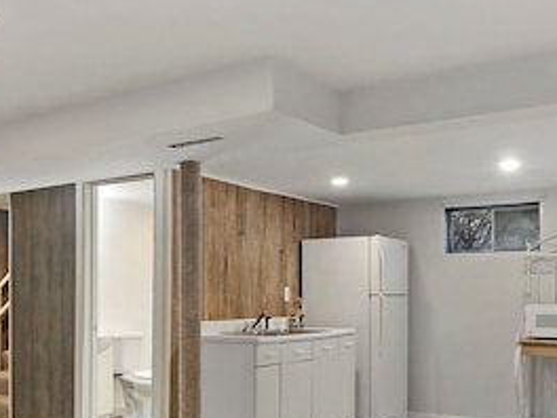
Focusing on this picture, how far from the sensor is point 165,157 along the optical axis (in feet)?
13.5

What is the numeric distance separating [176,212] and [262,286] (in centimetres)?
140

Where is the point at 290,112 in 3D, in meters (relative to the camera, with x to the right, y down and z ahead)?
(0.04, -0.42, 3.27)

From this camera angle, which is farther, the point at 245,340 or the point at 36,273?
the point at 36,273

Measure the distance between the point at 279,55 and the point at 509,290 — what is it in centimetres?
445

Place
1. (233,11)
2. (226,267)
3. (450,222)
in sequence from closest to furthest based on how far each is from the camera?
(233,11) → (226,267) → (450,222)

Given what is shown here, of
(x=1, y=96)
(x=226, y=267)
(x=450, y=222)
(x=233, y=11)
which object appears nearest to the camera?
(x=233, y=11)

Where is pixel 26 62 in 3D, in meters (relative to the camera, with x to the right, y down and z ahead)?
(-1.12, -0.64, 3.12)

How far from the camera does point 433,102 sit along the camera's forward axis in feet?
11.4

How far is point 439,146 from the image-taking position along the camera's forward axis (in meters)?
4.79

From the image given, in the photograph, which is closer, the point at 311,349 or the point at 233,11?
the point at 233,11

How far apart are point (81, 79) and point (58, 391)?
10.5 feet

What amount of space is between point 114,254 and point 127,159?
3.28 metres

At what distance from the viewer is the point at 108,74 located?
333 centimetres

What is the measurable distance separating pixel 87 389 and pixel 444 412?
11.4 ft

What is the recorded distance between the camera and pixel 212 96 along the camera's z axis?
131 inches

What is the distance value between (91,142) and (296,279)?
3.43 meters

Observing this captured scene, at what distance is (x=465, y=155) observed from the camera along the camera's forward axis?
510 centimetres

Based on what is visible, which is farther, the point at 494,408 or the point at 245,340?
the point at 494,408

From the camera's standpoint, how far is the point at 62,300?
566 cm

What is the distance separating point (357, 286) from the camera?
6.48 meters

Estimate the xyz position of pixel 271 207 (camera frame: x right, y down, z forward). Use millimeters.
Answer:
(-84, 6, 6503)

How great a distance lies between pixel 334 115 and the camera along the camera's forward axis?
365cm
